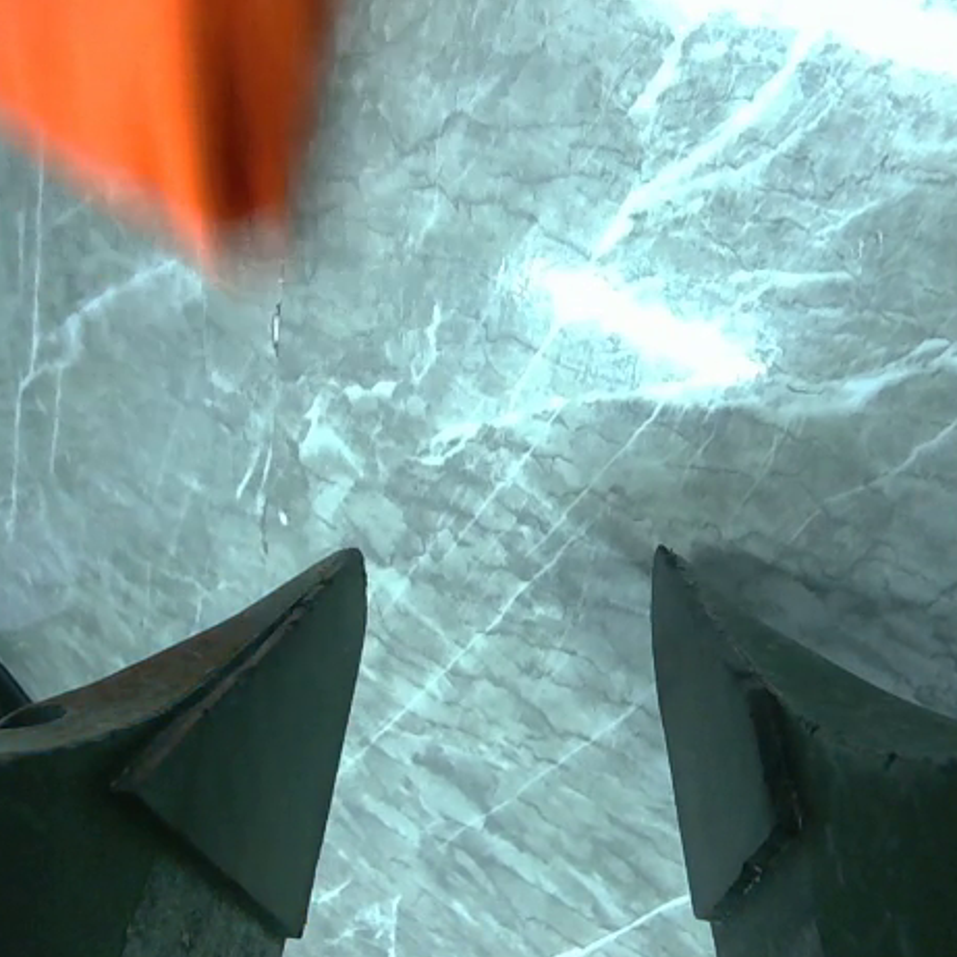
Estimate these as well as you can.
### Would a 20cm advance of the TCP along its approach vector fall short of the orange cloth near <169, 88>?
Nope

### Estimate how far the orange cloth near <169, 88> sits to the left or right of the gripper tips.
80mm left

